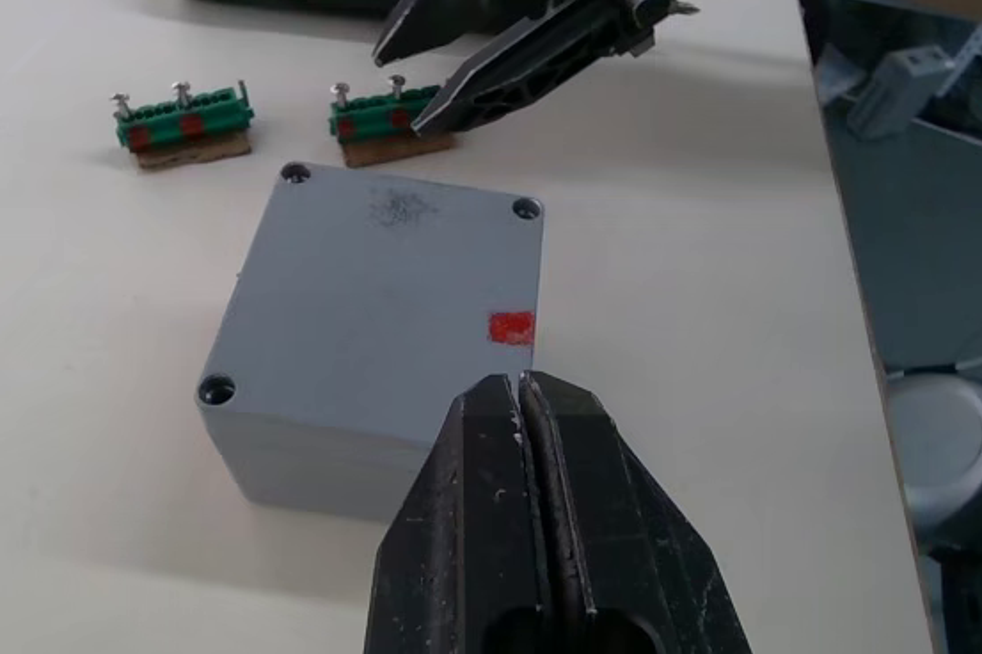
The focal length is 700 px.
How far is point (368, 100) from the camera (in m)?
0.261
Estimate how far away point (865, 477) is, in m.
0.215
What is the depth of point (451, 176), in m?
0.266
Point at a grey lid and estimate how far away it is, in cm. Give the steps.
Pixel: (388, 295)
Edge pixels: (237, 290), (532, 336)
Apparent size = sqrt((532 - 237)^2 + (336 - 290)^2) = 299 px
Real size: about 6.9 cm
Depth = focal length * real size / apparent size = 700 * 6.9 / 299 = 16.2 cm
